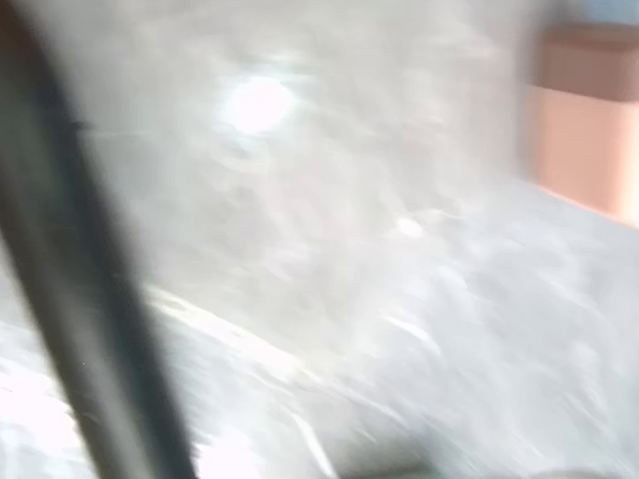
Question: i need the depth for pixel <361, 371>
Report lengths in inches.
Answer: roughly 7.5 in

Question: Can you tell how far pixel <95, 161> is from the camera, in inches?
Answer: roughly 5.4 in

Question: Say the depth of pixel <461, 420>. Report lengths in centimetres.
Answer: roughly 21.5 cm

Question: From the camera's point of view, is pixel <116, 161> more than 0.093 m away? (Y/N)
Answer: Y

